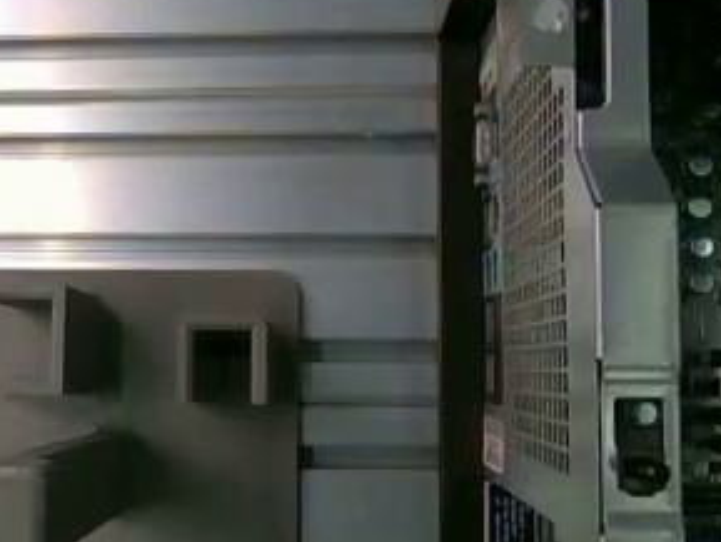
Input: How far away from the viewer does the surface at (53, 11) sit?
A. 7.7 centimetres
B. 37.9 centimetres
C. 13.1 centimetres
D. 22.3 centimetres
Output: B
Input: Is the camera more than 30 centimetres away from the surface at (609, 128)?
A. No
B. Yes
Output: A
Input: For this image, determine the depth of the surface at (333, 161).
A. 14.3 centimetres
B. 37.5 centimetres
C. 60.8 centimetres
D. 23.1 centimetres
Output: B
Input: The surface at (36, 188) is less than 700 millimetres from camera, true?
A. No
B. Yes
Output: B
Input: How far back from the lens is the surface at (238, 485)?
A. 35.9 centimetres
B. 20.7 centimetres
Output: A
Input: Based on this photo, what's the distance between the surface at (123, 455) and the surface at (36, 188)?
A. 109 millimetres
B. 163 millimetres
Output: A
